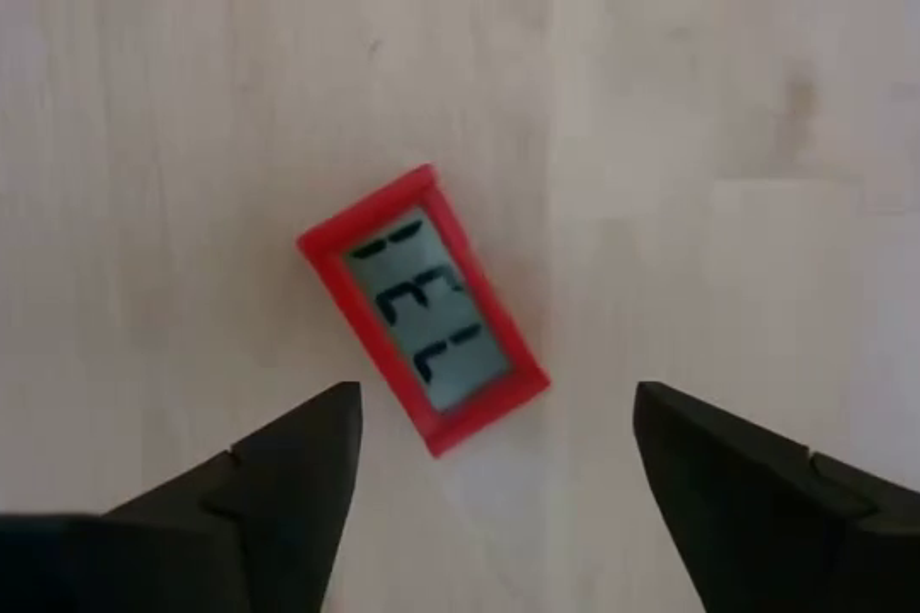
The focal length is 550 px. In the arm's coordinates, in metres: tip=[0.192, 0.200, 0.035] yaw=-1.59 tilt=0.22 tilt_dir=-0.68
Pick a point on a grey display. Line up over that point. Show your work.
Grey display: pixel (425, 310)
Spot straight below the gripper: (469, 361)
Gap right in the image ~ -0.011 m
Gap up in the image ~ 0.014 m
Image right, in the arm's axes = (cos(yaw), sin(yaw)) = (cos(-1.59), sin(-1.59)) = (-0.019, -1.000)
Image up, in the arm's axes = (-sin(yaw), cos(yaw)) = (1.000, -0.019)
Move = gap right * image right + gap up * image up = -0.011 * (-0.019, -1.000) + 0.014 * (1.000, -0.019) = (0.014, 0.011) m
New position = tip + move = (0.192, 0.200) + (0.014, 0.011) = (0.206, 0.211) m
Length of the move = sqrt(0.014**2 + 0.011**2) = 0.018 m
Lined up before the move (within 0.02 m)? 0.018 < 0.02, so yes
